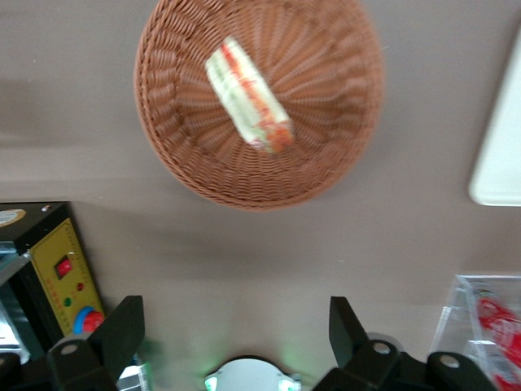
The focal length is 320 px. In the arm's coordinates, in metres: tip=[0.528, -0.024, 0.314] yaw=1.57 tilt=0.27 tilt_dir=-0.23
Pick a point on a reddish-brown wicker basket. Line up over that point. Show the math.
Reddish-brown wicker basket: at (313, 49)
Going straight down, the gripper lands at: (266, 144)
Offset right in the picture: about 0.060 m
Offset up in the picture: about 0.123 m
Picture right, in the arm's axes = (cos(yaw), sin(yaw)) = (cos(1.57), sin(1.57)) = (0.001, 1.000)
Picture up, in the arm's axes = (-sin(yaw), cos(yaw)) = (-1.000, 0.001)
Move = offset right * picture right + offset up * picture up = 0.060 * (0.001, 1.000) + 0.123 * (-1.000, 0.001) = (-0.123, 0.060) m
Target = tip + move = (0.528, -0.024) + (-0.123, 0.060) = (0.405, 0.036) m
Distance to move = sqrt((-0.123)^2 + 0.060^2) = 0.137 m
Lined up before the move (within 0.02 m)? 0.137 >= 0.02, so no
